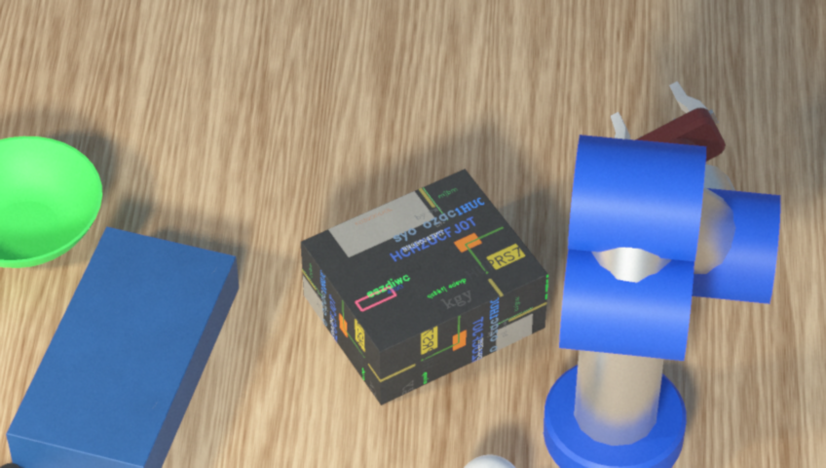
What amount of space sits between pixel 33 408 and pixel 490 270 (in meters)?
0.428

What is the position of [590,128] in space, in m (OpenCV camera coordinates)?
(0.177, -0.105, 2.455)

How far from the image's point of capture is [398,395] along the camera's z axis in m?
2.243

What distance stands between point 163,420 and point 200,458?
58mm

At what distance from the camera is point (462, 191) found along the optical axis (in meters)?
2.296

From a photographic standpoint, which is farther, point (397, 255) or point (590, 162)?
point (397, 255)

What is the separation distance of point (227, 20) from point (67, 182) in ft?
0.909

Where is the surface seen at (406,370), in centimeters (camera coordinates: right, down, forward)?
(-0.6, 12.3, 222.0)

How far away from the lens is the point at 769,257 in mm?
2093

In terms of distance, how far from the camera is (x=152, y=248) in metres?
2.296

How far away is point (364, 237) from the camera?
89.03 inches

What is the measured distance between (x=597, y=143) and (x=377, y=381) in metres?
0.345

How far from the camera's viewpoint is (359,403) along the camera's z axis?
2.242 metres

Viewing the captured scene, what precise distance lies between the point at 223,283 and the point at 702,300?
1.476ft

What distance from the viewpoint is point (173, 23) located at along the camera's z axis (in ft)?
8.368

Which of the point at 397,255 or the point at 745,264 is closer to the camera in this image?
the point at 745,264

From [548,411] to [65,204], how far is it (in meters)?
0.530

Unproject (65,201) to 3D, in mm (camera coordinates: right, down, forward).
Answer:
(-337, -32, 2386)

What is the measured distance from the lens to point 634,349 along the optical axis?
2.043 metres

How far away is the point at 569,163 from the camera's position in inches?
95.51

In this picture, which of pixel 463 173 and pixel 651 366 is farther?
pixel 463 173
